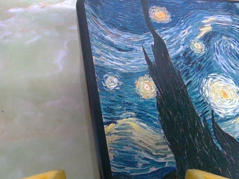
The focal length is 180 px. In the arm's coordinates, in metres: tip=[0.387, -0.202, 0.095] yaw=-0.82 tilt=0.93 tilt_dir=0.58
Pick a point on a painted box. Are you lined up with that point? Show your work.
Painted box: pixel (183, 93)
Going straight down, the gripper lands at: (124, 167)
Offset right in the picture ≈ 0.036 m
Offset up in the picture ≈ 0.046 m
Picture right, in the arm's axes = (cos(yaw), sin(yaw)) = (cos(-0.82), sin(-0.82)) = (0.682, -0.731)
Picture up, in the arm's axes = (-sin(yaw), cos(yaw)) = (0.731, 0.682)
Move = offset right * picture right + offset up * picture up = 0.036 * (0.682, -0.731) + 0.046 * (0.731, 0.682) = (0.058, 0.005) m
Goal = tip + move = (0.387, -0.202) + (0.058, 0.005) = (0.445, -0.197) m
Distance to move = sqrt(0.058^2 + 0.005^2) = 0.058 m
Lined up (within 0.02 m)? 0.058 >= 0.02, so no
